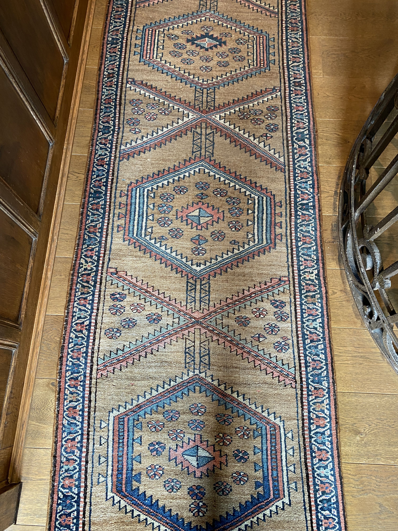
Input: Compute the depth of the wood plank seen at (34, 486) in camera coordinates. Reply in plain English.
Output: Depth: 5.0 feet.
